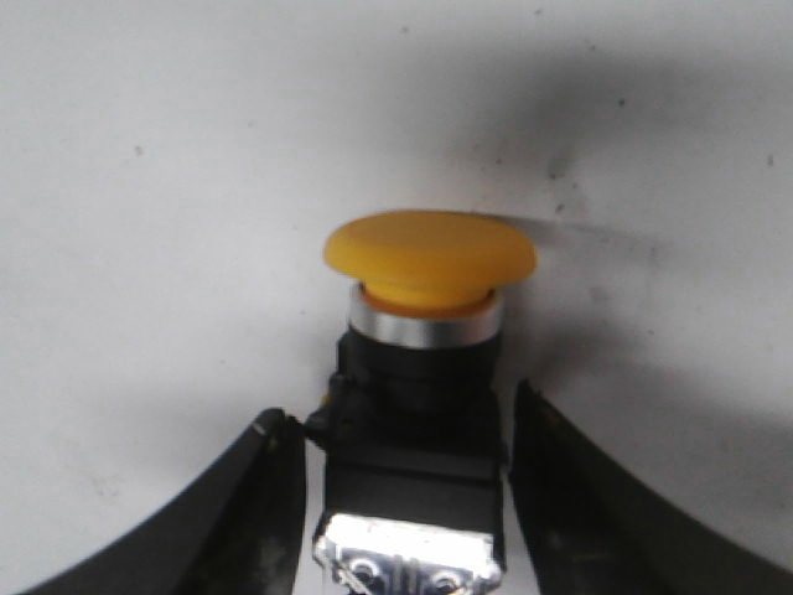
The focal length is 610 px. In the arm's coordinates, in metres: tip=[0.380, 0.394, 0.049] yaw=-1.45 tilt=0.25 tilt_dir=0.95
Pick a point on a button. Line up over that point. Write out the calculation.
Button: pixel (421, 410)
Where the gripper would land: (408, 450)
Gap right in the picture ≈ 0.004 m
Gap up in the picture ≈ 0.012 m
Picture right, in the arm's axes = (cos(yaw), sin(yaw)) = (cos(-1.45), sin(-1.45)) = (0.121, -0.993)
Picture up, in the arm's axes = (-sin(yaw), cos(yaw)) = (0.993, 0.121)
Move = gap right * picture right + gap up * picture up = 0.004 * (0.121, -0.993) + 0.012 * (0.993, 0.121) = (0.012, -0.003) m
Target = tip + move = (0.380, 0.394) + (0.012, -0.003) = (0.392, 0.391) m
Distance to move = sqrt(0.012^2 + (-0.003)^2) = 0.012 m
Lined up to begin with (within 0.02 m)? 0.012 < 0.02, so yes
